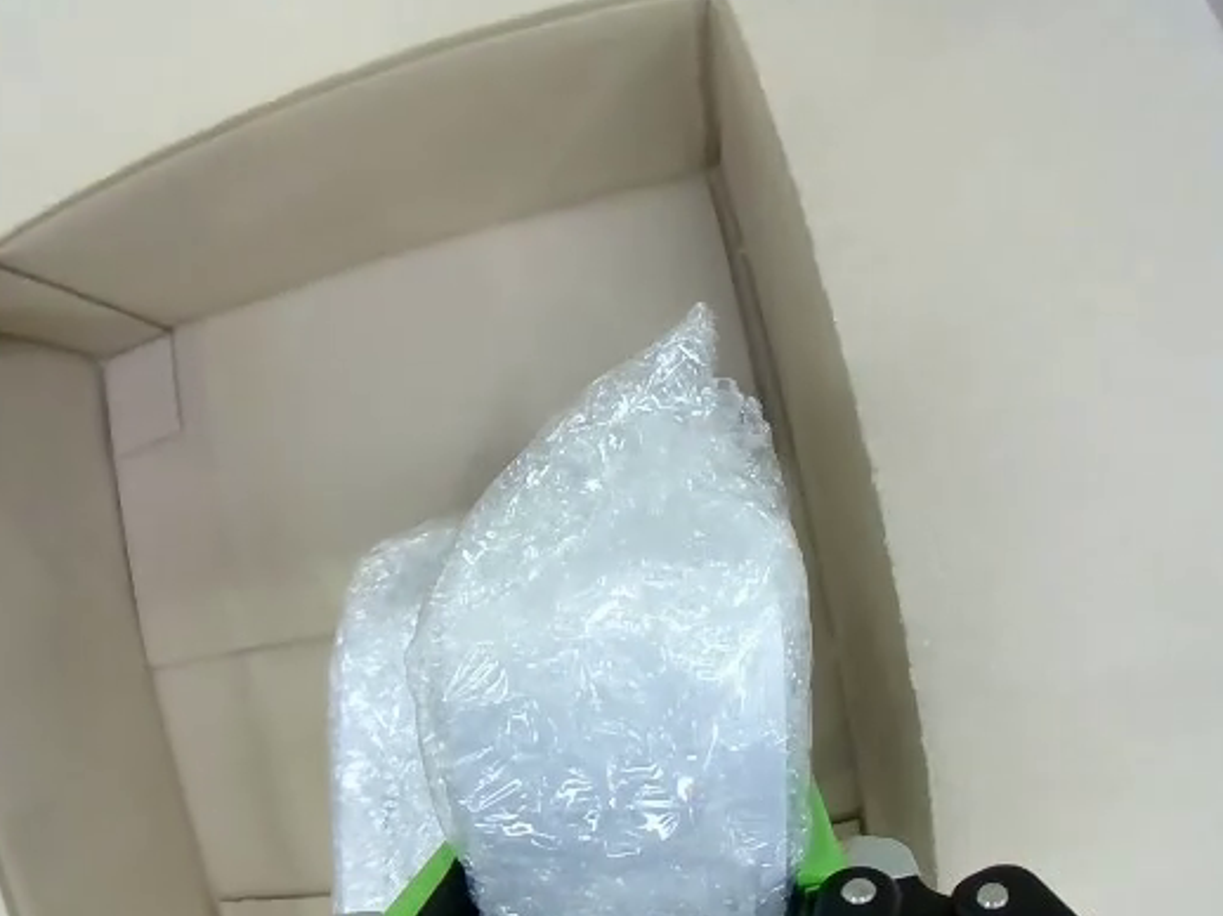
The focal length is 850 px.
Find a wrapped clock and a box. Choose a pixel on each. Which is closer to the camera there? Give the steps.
Wrapped clock: pixel (617, 666), depth ≈ 11.3 cm
Box: pixel (407, 336), depth ≈ 27.6 cm
Compare the depths: 11.3 < 27.6
Closer to the camera: wrapped clock
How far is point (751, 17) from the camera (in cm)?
15.4
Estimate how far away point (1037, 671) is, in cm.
15.2
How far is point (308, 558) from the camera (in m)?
0.287
